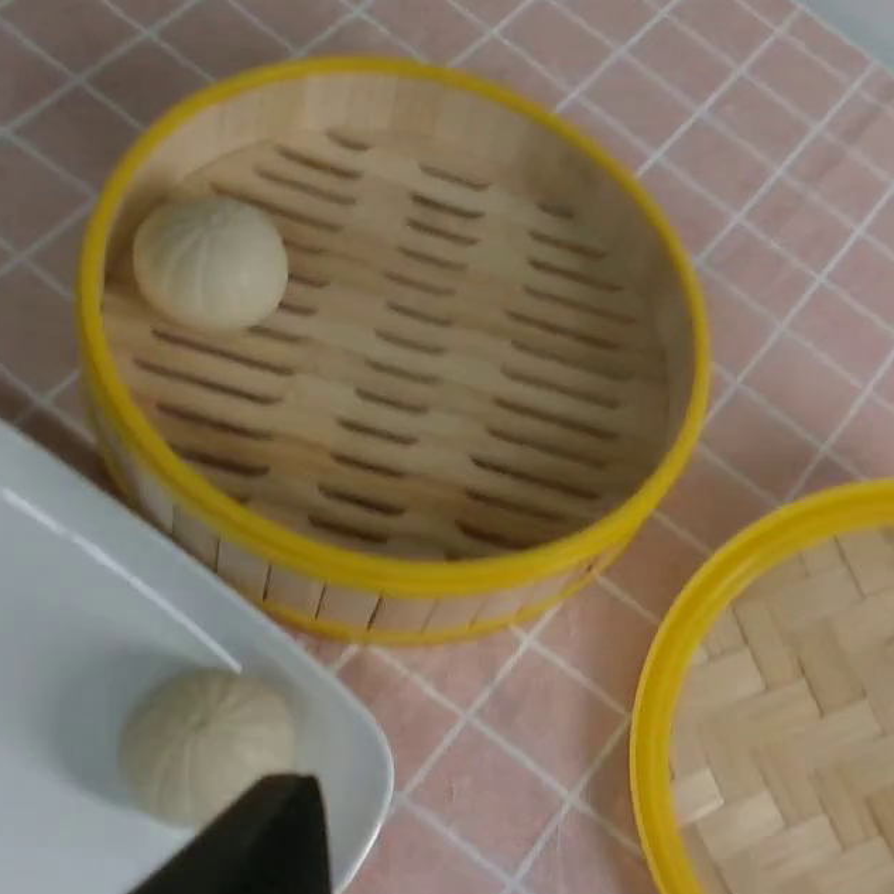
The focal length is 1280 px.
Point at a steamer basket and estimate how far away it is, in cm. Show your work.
Pixel: (403, 454)
Edges: (133, 148), (630, 533)
Apparent size = sqrt((630 - 133)^2 + (533 - 148)^2) = 629 px
Physical size: about 22.1 cm
Distance = focal length * physical size / apparent size = 1280 * 22.1 / 629 = 45.0 cm
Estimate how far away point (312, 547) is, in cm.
41.1
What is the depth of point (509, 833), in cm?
45.2
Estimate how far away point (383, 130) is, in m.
0.52
